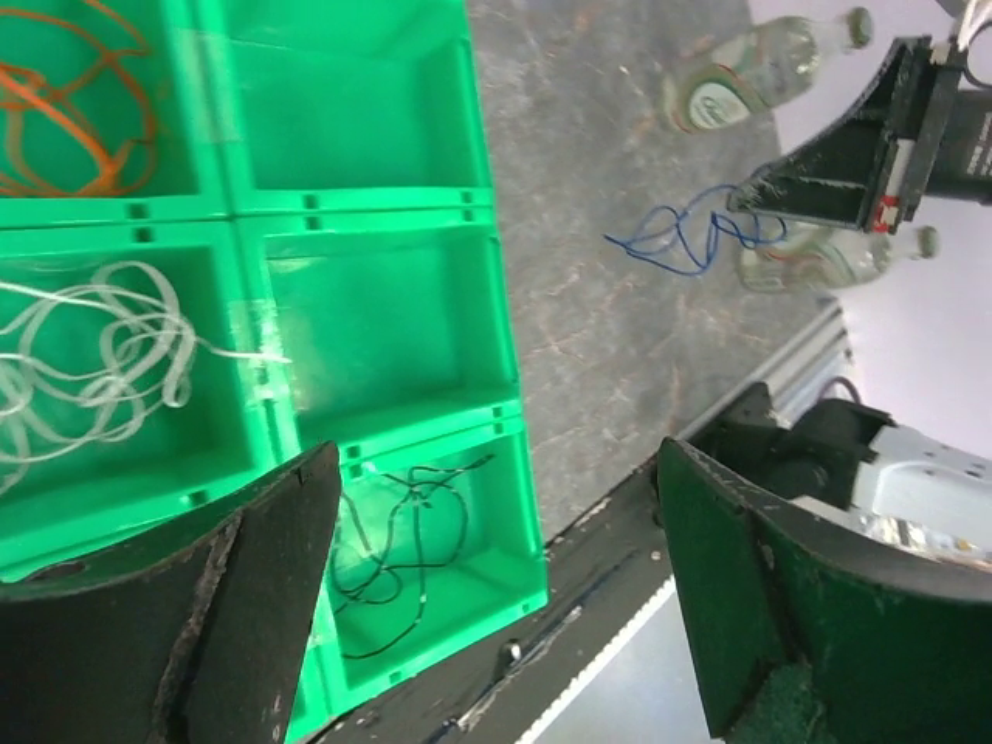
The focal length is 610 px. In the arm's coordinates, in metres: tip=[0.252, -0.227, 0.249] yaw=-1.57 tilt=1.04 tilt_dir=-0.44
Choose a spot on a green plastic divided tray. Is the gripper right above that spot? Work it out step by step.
Green plastic divided tray: pixel (183, 189)
Spot straight below the gripper: (294, 425)
Offset right in the picture ≈ -0.044 m
Offset up in the picture ≈ 0.107 m
Picture right, in the arm's axes = (cos(yaw), sin(yaw)) = (cos(-1.57), sin(-1.57)) = (0.001, -1.000)
Picture up, in the arm's axes = (-sin(yaw), cos(yaw)) = (1.000, 0.001)
Move = offset right * picture right + offset up * picture up = -0.044 * (0.001, -1.000) + 0.107 * (1.000, 0.001) = (0.107, 0.044) m
New position = tip + move = (0.252, -0.227) + (0.107, 0.044) = (0.359, -0.183) m
Distance to move = sqrt(0.107^2 + 0.044^2) = 0.116 m
Lined up (within 0.02 m)? 0.116 >= 0.02, so no
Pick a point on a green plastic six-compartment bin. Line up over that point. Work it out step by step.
Green plastic six-compartment bin: pixel (321, 135)
Spot straight below the gripper: (294, 425)
Offset right in the picture ≈ 0.037 m
Offset up in the picture ≈ 0.170 m
Picture right, in the arm's axes = (cos(yaw), sin(yaw)) = (cos(-1.57), sin(-1.57)) = (0.001, -1.000)
Picture up, in the arm's axes = (-sin(yaw), cos(yaw)) = (1.000, 0.001)
Move = offset right * picture right + offset up * picture up = 0.037 * (0.001, -1.000) + 0.170 * (1.000, 0.001) = (0.170, -0.037) m
New position = tip + move = (0.252, -0.227) + (0.170, -0.037) = (0.422, -0.264) m
Distance to move = sqrt(0.170^2 + (-0.037)^2) = 0.174 m
Lined up before moving (within 0.02 m)? 0.174 >= 0.02, so no
